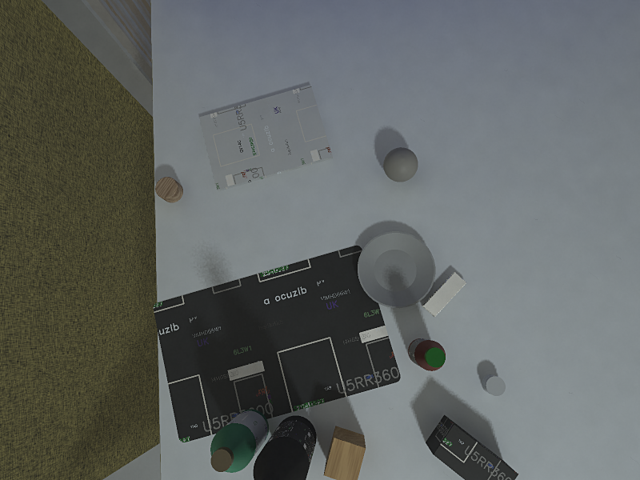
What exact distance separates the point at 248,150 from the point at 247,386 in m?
0.470

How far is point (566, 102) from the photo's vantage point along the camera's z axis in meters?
0.872

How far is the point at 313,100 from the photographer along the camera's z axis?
899 millimetres

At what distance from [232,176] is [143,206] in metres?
0.744

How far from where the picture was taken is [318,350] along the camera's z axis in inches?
31.93

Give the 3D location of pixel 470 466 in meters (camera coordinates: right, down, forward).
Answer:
(0.243, 0.364, 0.691)

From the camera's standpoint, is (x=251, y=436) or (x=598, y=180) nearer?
(x=251, y=436)

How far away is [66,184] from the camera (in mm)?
1072

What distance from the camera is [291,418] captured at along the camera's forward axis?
2.515 ft

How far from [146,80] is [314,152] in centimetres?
136.1

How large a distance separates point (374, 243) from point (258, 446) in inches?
16.00

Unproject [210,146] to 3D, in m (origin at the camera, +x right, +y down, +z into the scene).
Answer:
(-0.228, -0.196, 0.895)

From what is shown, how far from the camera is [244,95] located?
3.028 feet

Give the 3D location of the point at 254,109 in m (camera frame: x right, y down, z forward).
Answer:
(-0.137, -0.276, 0.904)

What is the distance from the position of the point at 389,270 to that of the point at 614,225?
1.434 feet

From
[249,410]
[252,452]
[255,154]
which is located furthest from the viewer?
[255,154]

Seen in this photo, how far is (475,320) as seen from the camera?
2.635 feet

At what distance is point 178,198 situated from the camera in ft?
2.884

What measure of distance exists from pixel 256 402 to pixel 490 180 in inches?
24.57

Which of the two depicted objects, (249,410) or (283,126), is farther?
(283,126)

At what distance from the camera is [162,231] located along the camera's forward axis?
0.877 m

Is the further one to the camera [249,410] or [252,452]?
[249,410]

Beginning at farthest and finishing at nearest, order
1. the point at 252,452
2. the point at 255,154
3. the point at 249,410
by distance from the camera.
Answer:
the point at 255,154 > the point at 249,410 > the point at 252,452
